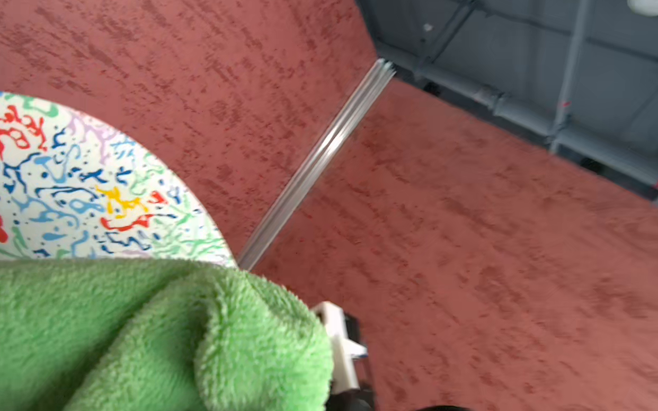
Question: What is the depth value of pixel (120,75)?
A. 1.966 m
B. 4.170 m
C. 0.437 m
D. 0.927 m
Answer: C

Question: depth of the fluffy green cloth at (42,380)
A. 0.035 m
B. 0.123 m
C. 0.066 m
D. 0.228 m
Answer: C

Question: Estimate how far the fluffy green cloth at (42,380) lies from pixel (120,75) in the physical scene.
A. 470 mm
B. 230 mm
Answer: A

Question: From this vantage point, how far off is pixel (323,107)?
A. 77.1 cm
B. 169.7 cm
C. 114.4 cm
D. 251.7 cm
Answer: A

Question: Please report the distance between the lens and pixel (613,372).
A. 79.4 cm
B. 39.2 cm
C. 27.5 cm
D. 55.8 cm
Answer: D

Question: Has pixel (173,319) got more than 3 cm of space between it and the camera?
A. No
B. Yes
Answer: B

